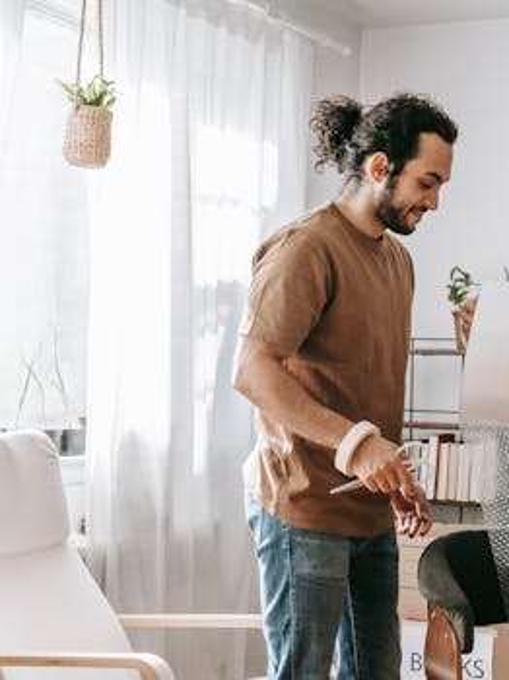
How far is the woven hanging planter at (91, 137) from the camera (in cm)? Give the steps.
Endpoints: (88, 104), (88, 169)
Physical span ≈ 14.0 cm
Span in the image = 169 − 104 = 65 px
Focal length ≈ 1250 px
Depth = focal length × physical span / span in the image = 1250 × 14.0 / 65 = 269.2 cm
